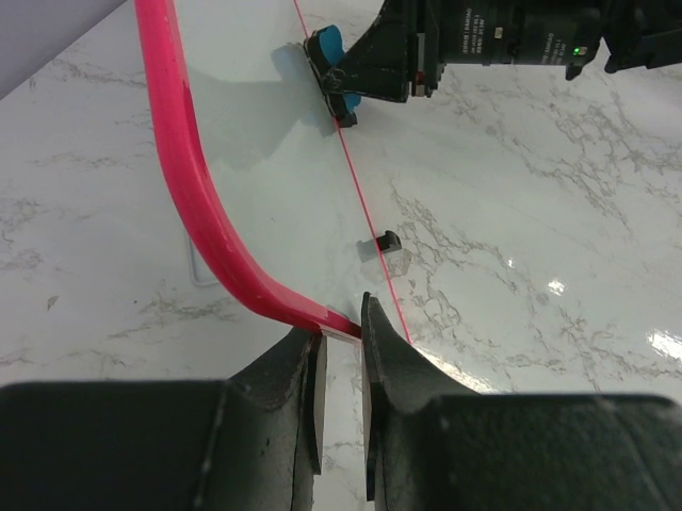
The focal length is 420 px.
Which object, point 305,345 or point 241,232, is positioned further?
point 241,232

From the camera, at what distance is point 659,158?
48.6cm

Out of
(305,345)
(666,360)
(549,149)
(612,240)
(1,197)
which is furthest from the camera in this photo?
(549,149)

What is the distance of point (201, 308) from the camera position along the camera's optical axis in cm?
34.1

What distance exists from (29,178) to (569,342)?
50.5 centimetres

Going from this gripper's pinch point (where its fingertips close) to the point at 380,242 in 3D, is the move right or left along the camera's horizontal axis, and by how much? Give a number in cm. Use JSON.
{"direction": "right", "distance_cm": 3.3}

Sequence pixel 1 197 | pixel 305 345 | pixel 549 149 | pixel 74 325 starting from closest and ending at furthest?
pixel 305 345
pixel 74 325
pixel 1 197
pixel 549 149

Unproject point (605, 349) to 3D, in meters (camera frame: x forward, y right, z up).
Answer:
(0.381, 0.239, -0.086)

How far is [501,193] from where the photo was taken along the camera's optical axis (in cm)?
43.1

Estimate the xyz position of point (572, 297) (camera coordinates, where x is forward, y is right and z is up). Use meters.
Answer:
(0.397, 0.216, -0.039)

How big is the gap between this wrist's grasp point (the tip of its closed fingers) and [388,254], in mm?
240

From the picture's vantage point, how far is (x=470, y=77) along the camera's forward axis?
19.25 inches

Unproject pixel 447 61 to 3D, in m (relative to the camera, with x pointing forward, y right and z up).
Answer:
(0.326, 0.079, 0.154)

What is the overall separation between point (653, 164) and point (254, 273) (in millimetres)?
561

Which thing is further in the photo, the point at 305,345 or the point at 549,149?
the point at 549,149

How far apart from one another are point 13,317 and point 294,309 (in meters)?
0.33

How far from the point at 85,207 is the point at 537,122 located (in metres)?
0.47

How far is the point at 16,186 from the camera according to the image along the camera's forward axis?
1.173 feet

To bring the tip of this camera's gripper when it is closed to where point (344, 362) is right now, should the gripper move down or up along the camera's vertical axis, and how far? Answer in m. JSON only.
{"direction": "down", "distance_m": 0.068}

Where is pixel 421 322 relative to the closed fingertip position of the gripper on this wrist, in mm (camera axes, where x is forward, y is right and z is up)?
(216, 67, -38)

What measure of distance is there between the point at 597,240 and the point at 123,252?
1.487ft

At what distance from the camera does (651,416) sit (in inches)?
1.31

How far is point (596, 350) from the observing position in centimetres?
38.0

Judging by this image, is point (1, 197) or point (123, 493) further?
point (1, 197)

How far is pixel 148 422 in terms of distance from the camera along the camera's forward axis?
3.3 cm

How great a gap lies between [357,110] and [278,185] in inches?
5.02

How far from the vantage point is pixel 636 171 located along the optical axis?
18.56 inches
